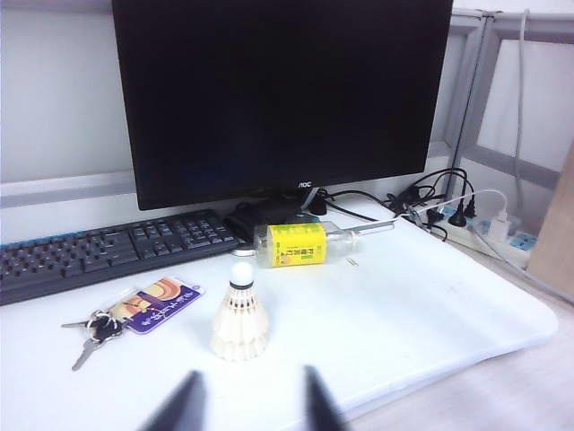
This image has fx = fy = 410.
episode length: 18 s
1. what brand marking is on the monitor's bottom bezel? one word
AOC
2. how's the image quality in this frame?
It's bright and a bit washed out, with the desk items reasonably sharp and the nearest tips blurred.
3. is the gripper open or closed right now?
It looks open, with a gap between the two blurry dark tips at the bottom edge.
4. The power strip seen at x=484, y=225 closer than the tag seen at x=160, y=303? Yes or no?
no
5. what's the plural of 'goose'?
geese
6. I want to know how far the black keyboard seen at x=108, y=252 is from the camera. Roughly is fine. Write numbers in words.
twenty-three inches
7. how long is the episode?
18 s
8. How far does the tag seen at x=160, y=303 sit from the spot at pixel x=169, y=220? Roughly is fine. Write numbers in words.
eight inches
